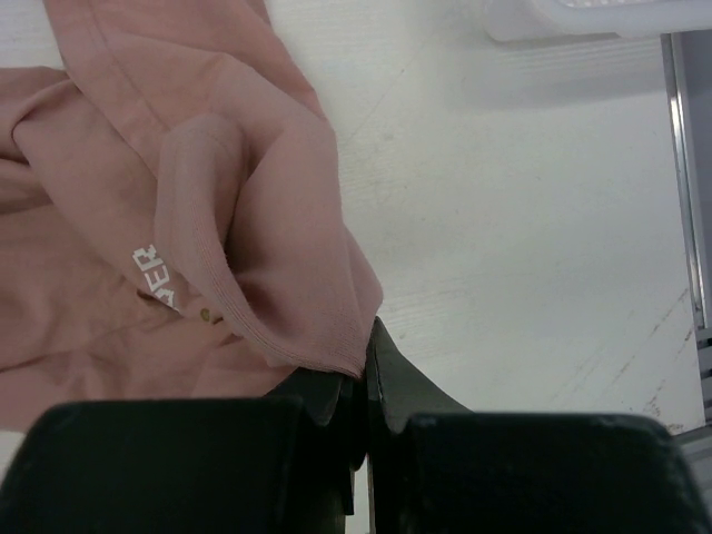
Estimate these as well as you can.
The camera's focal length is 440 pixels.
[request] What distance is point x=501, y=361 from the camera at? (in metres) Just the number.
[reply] 0.354
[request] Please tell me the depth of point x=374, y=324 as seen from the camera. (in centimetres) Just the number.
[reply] 13.5
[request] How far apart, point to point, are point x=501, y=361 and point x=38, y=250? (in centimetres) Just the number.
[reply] 34.4
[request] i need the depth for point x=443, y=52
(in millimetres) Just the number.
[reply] 328
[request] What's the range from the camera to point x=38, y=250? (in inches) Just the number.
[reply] 11.2
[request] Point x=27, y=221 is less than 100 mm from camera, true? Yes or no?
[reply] No.
